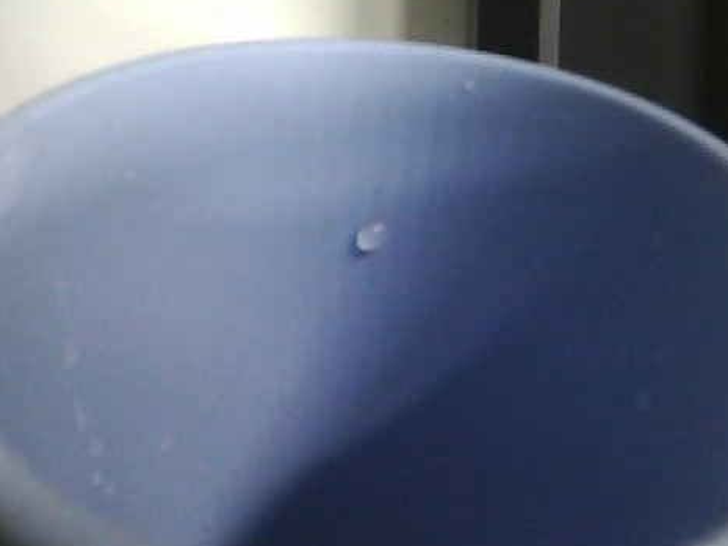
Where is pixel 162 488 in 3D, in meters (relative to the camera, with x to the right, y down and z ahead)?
(-0.023, 0.025, 0.090)

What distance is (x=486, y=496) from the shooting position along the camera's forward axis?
85 mm

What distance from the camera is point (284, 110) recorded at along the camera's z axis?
103mm

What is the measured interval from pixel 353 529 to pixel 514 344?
0.038 meters

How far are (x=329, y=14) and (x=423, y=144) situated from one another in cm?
22.4

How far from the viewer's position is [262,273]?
109 millimetres

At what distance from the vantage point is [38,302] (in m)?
0.083

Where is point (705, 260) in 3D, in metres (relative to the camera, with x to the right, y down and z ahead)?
(0.034, -0.001, 0.078)

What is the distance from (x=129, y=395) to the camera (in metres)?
0.097

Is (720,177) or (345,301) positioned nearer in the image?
(720,177)

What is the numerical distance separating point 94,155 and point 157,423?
0.035 m

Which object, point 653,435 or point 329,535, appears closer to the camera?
point 653,435

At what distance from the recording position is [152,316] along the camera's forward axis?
0.326ft

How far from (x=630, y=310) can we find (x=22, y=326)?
66 millimetres

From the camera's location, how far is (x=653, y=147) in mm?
86

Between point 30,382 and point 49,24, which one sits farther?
point 49,24

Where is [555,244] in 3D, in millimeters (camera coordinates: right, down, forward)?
(24, -4, 98)

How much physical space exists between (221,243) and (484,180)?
1.44 inches

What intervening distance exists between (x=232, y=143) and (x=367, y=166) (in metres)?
0.019

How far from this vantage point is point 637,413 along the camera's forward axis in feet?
0.271

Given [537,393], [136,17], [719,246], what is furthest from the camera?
[136,17]

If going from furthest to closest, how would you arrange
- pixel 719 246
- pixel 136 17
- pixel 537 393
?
pixel 136 17 > pixel 537 393 > pixel 719 246

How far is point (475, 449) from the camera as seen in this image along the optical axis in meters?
0.095
